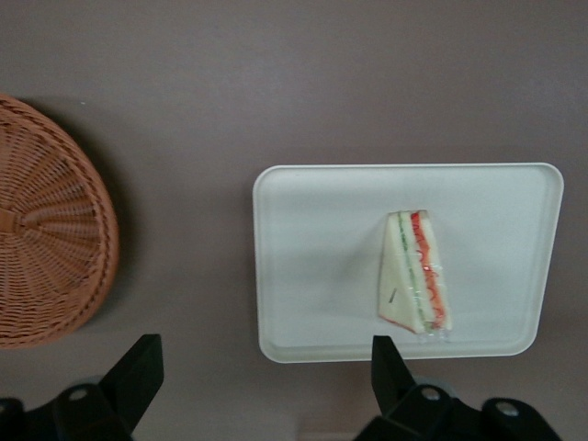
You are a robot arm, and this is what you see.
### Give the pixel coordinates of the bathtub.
Not in the image.

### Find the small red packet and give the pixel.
Small red packet not found.

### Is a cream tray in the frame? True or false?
True.

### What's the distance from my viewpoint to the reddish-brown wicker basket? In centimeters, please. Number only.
43.1

